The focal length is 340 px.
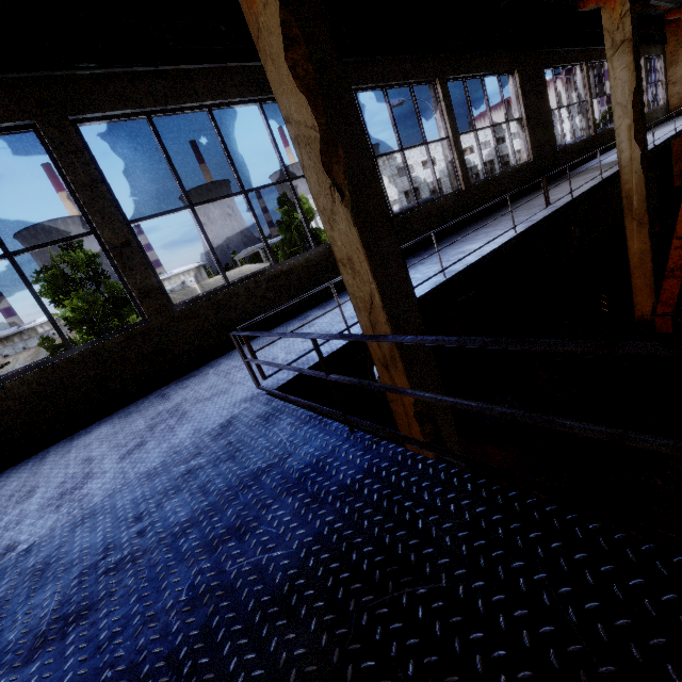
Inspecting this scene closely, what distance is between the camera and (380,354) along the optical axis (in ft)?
12.1

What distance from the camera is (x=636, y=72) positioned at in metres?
7.47

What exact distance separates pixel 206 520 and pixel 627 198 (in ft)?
36.8

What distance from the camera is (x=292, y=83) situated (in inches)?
111

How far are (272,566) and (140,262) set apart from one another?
462cm

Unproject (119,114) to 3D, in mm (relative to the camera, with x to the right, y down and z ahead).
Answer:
(-2976, -3048, 4590)

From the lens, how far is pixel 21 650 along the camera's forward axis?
1.47 metres

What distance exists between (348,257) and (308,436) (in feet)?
6.00

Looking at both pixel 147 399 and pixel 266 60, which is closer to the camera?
pixel 266 60

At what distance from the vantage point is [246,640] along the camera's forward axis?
3.80 ft

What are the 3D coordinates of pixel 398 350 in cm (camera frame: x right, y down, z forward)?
(57, 9, 342)

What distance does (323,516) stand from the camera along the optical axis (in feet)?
5.08

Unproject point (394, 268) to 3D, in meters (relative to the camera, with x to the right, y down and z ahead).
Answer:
(0.53, -0.72, 3.35)

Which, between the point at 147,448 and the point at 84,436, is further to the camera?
the point at 84,436

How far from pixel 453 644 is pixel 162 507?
1.82m

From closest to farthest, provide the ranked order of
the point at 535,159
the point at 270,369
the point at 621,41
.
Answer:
the point at 270,369 → the point at 621,41 → the point at 535,159

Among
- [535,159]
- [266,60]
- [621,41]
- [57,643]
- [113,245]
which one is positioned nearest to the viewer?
[57,643]

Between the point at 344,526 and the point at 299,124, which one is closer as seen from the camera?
the point at 344,526

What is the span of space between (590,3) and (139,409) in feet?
39.0

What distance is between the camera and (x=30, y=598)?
176cm

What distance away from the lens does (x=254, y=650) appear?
3.68 ft

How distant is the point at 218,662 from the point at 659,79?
104 feet

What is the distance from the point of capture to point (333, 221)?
3248 millimetres
